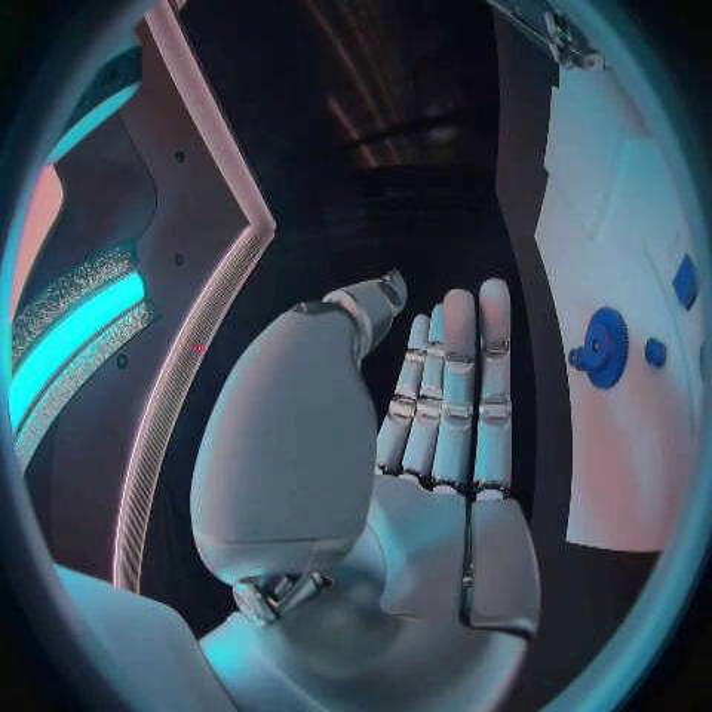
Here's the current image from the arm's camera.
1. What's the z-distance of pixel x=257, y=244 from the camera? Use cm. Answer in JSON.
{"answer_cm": 135}
